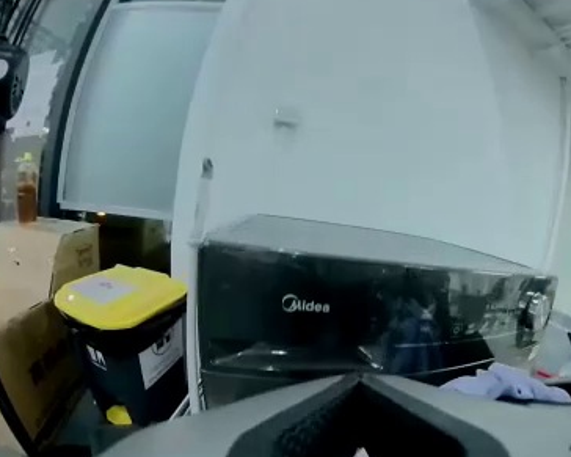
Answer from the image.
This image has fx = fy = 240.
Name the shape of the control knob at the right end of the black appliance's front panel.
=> Round
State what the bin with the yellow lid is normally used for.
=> It is normally used for holding rubbish or waste.
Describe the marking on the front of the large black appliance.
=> It has the brand name Midea with a round logo in light lettering.
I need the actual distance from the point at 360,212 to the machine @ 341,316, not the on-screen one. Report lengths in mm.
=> 828 millimetres
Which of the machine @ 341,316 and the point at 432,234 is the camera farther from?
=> The point at 432,234
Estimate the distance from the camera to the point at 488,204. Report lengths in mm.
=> 1013 millimetres
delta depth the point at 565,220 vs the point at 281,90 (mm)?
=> 261 millimetres
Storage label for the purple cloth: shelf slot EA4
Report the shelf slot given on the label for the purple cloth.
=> The purple cloth should go in shelf slot EA4.
